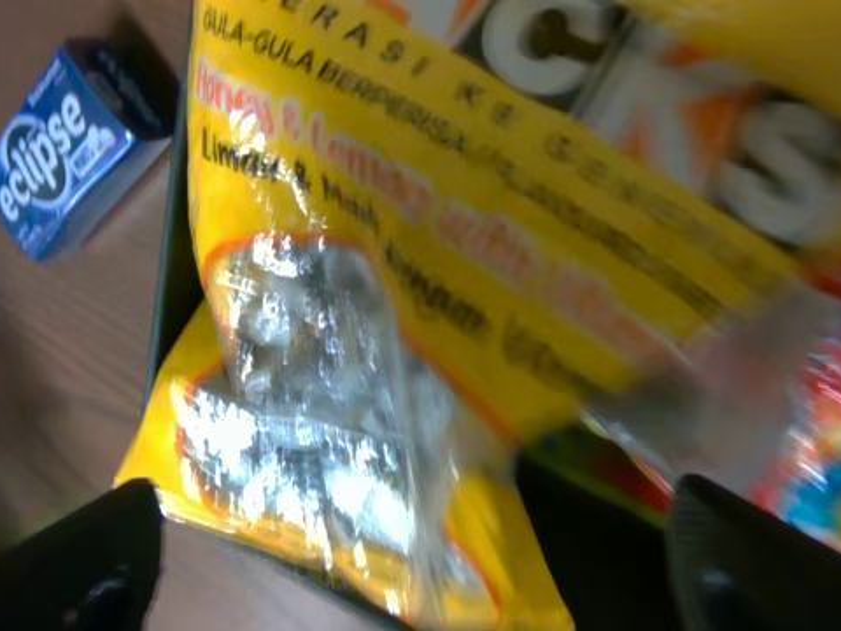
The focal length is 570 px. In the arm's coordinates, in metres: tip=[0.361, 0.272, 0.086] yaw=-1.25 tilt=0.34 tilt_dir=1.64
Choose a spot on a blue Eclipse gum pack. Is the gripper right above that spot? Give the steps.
Blue Eclipse gum pack: pixel (83, 141)
Where the gripper would land: (503, 330)
Error right in the picture ≈ -0.132 m
Error up in the picture ≈ 0.056 m
Picture right, in the arm's axes = (cos(yaw), sin(yaw)) = (cos(-1.25), sin(-1.25)) = (0.315, -0.949)
Picture up, in the arm's axes = (-sin(yaw), cos(yaw)) = (0.949, 0.315)
Move = error right * picture right + error up * picture up = -0.132 * (0.315, -0.949) + 0.056 * (0.949, 0.315) = (0.012, 0.143) m
New position = tip + move = (0.361, 0.272) + (0.012, 0.143) = (0.373, 0.415) m
Distance to move = sqrt(0.012^2 + 0.143^2) = 0.144 m
Lined up (within 0.02 m)? 0.144 >= 0.02, so no
